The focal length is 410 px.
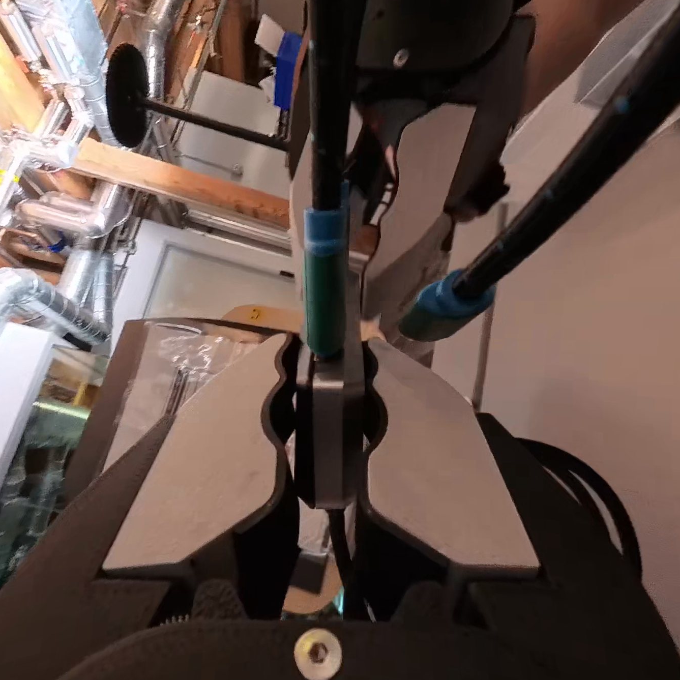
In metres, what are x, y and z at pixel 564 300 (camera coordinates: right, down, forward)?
(0.214, -0.035, 0.402)

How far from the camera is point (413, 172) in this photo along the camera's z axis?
0.567 ft

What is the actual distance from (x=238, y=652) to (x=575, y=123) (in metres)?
0.548

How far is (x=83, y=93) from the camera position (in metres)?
2.711

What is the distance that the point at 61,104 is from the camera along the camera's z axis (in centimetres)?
285.8

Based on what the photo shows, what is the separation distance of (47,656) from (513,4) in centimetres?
23.1

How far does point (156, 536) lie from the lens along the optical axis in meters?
0.065

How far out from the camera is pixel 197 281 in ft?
14.240

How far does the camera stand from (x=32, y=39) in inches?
98.24

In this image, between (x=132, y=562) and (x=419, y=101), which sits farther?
(x=419, y=101)

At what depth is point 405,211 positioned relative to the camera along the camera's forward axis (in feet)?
0.566

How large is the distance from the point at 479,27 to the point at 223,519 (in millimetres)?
189

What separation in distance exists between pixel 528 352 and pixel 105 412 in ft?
1.713

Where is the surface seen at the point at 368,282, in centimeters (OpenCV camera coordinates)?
(1.2, -2.3, 17.6)

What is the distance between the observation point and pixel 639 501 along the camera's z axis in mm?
262

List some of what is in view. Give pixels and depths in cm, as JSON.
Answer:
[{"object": "pale table", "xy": [636, 384], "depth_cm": 29.4}, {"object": "dark grey switch", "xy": [327, 431], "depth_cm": 9.8}]
